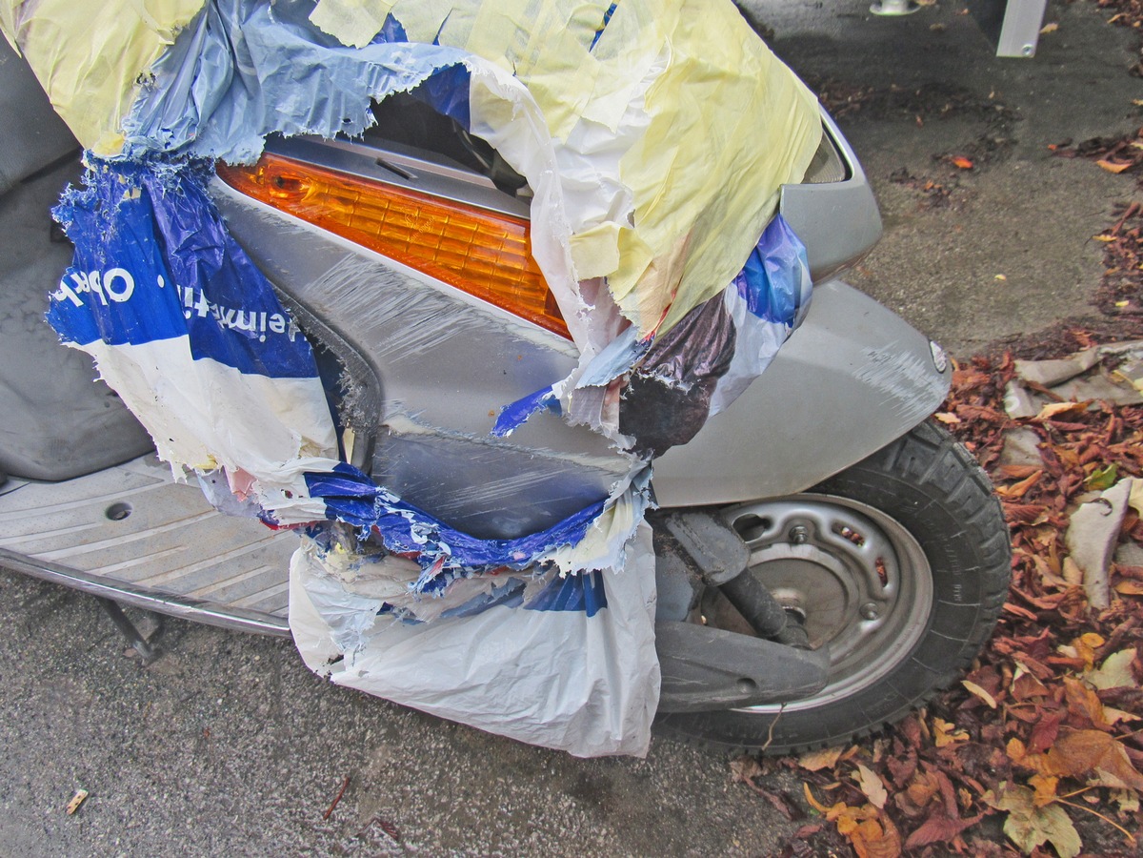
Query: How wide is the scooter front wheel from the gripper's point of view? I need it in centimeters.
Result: About 44.0 centimeters across.
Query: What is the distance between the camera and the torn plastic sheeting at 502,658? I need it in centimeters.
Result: It's 112.4 centimeters away.
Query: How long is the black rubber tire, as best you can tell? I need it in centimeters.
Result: That's around 39.9 centimeters.
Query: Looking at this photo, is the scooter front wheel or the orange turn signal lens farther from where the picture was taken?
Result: The scooter front wheel, I'd say.
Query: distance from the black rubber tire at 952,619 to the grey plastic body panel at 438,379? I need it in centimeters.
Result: I get 70.4 centimeters.
